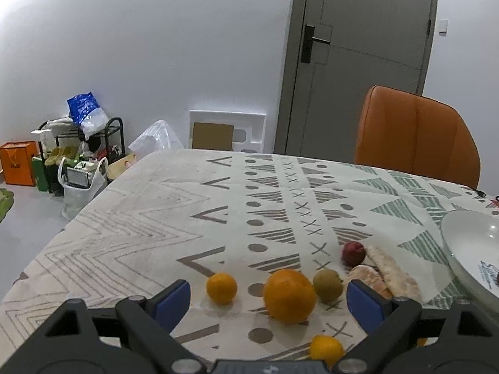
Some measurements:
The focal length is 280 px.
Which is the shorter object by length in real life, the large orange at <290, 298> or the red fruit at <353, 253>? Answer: red fruit
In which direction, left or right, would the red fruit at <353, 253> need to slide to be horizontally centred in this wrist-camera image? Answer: left
